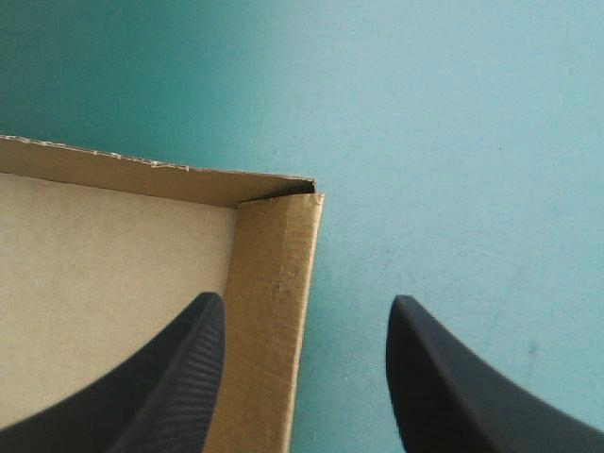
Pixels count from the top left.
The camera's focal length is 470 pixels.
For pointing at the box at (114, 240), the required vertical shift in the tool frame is down.
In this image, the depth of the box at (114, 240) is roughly 328 mm.
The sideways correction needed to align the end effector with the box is 132 mm to the left.
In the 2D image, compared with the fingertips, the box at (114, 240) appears higher.
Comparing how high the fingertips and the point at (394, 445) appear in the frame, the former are higher.
